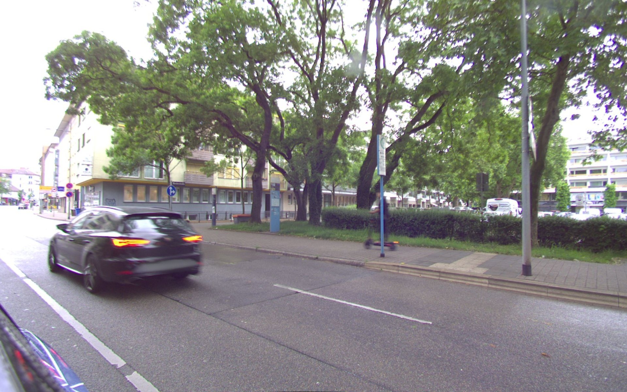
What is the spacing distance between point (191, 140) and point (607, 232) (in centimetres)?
2311

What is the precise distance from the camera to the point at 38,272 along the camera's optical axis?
6936 millimetres

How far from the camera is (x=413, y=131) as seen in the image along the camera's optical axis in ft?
62.8

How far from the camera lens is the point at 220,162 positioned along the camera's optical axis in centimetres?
3740

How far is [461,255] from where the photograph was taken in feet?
30.1

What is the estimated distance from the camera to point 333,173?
24.3m

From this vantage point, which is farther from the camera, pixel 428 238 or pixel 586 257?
pixel 428 238

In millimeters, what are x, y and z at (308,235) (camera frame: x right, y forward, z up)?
(-21, 14743, -1769)

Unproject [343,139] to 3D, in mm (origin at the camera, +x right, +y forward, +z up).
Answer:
(2541, 23932, 3943)

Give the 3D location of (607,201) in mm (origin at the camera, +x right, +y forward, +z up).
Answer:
(63003, 68648, -1389)

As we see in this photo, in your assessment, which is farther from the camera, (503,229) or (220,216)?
(220,216)

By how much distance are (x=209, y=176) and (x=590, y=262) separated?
31.3 metres

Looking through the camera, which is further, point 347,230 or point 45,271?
point 347,230

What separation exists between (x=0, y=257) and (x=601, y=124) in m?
20.6

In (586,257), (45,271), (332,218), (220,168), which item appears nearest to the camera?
(45,271)

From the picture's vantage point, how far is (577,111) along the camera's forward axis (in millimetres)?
16079

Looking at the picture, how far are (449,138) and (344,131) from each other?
8.92m

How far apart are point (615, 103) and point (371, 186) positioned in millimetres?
12217

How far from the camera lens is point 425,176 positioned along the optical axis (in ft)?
72.1

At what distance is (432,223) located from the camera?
13.8 meters

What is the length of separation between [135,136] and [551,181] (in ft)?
188

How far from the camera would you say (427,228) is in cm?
1387

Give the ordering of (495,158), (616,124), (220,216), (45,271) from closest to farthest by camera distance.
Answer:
1. (45,271)
2. (616,124)
3. (495,158)
4. (220,216)
